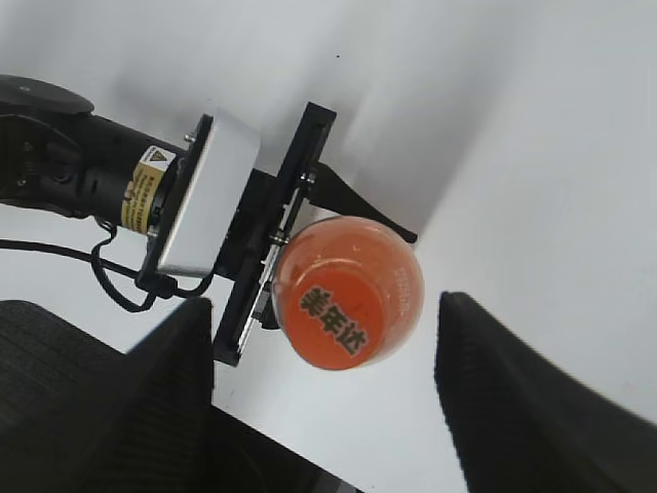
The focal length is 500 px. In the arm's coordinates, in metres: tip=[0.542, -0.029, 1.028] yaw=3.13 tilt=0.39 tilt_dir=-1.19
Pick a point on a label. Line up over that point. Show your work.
Label: pixel (156, 159)
Spot straight below the gripper: (336, 312)
Offset right in the picture ≈ -0.114 m
Offset up in the picture ≈ 0.052 m
Picture right, in the arm's axes = (cos(yaw), sin(yaw)) = (cos(3.13), sin(3.13)) = (-1.000, 0.012)
Picture up, in the arm's axes = (-sin(yaw), cos(yaw)) = (-0.012, -1.000)
Move = offset right * picture right + offset up * picture up = -0.114 * (-1.000, 0.012) + 0.052 * (-0.012, -1.000) = (0.113, -0.053) m
Goal = tip + move = (0.542, -0.029) + (0.113, -0.053) = (0.655, -0.082) m
Length of the move = sqrt(0.113^2 + (-0.053)^2) = 0.125 m
Already lined up (within 0.02 m)? 0.125 >= 0.02, so no
